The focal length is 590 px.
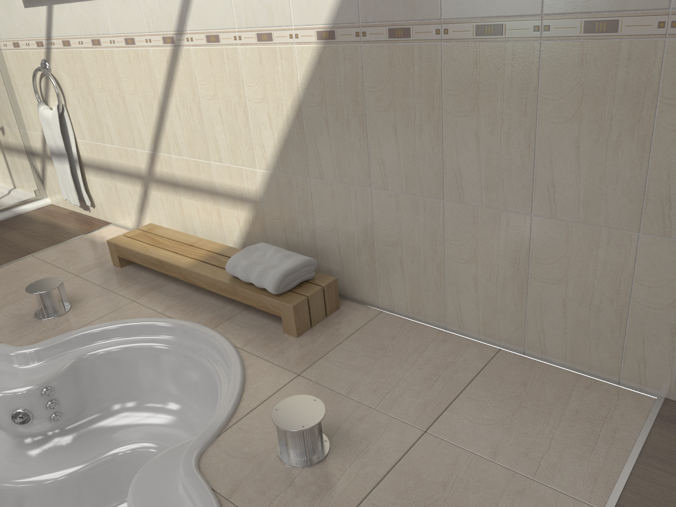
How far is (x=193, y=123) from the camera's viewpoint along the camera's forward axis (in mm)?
2673

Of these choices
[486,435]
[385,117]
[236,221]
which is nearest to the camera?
[486,435]

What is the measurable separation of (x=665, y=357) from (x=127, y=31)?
2.57 metres

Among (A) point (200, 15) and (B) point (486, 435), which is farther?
(A) point (200, 15)

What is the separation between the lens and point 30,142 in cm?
386

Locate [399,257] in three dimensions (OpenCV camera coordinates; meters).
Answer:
(0.23, 0.02, 2.19)

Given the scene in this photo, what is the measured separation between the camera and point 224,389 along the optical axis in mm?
2034

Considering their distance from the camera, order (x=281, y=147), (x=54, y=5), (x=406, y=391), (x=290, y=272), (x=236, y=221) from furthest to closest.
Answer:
(x=54, y=5)
(x=236, y=221)
(x=281, y=147)
(x=290, y=272)
(x=406, y=391)

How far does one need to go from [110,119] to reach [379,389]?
2159 mm

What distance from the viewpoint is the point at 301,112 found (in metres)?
2.22

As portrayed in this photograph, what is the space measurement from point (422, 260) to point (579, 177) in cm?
65

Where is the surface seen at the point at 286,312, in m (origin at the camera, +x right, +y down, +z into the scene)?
(-0.19, 0.22, 2.18)

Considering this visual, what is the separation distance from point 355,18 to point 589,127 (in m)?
0.83

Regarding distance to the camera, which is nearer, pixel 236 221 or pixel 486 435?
pixel 486 435

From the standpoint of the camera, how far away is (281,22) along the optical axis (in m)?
2.12

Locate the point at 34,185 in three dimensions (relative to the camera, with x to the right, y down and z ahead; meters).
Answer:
(-2.04, -0.46, 3.94)

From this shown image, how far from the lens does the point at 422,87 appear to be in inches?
73.0

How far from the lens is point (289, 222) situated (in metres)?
2.51

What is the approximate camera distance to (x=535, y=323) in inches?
75.4

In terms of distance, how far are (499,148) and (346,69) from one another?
0.61 m

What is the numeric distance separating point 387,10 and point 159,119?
1.44 m

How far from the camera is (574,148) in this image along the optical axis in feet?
5.32
